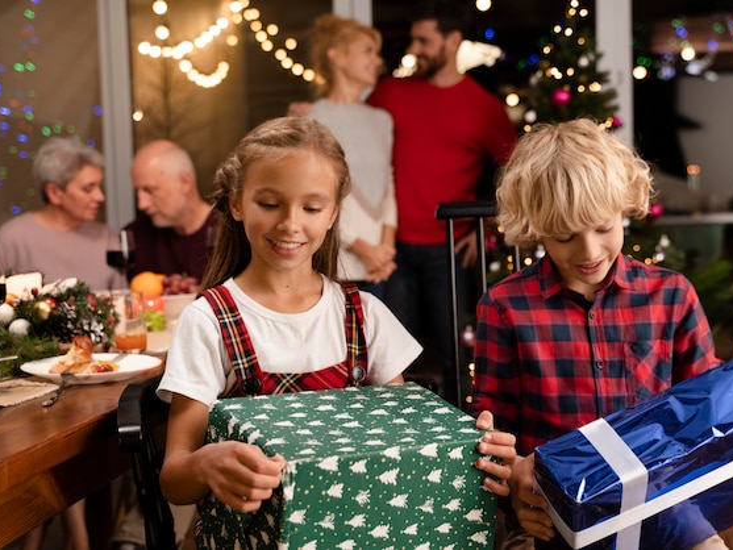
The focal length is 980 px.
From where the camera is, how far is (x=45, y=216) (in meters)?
3.61

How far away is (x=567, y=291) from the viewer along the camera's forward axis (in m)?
1.71

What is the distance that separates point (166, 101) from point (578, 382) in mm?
3410

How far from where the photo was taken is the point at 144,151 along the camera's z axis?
3.75 m

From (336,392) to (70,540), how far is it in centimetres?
157

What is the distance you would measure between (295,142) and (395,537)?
2.32ft

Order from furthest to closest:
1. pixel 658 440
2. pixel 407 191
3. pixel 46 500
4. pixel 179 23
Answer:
pixel 179 23 → pixel 407 191 → pixel 46 500 → pixel 658 440

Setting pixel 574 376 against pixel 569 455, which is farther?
pixel 574 376

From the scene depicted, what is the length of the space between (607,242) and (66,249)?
7.95 feet

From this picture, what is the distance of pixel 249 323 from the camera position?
1641 millimetres

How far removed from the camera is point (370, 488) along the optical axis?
119cm

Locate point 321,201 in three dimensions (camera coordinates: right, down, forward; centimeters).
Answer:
(-7, -12, 164)

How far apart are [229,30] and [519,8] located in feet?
4.40

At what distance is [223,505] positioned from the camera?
1.42 metres

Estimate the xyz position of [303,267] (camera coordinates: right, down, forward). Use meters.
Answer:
(-0.11, -0.01, 1.71)

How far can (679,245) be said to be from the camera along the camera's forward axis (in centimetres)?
464

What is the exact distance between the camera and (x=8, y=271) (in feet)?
7.84

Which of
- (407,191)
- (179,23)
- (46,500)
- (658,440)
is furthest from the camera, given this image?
(179,23)

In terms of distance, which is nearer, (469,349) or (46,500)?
(46,500)

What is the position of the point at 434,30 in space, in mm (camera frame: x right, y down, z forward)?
(263, -938, 3772)

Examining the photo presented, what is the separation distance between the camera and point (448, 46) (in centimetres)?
379

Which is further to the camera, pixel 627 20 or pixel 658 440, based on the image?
pixel 627 20

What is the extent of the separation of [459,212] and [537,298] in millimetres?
371
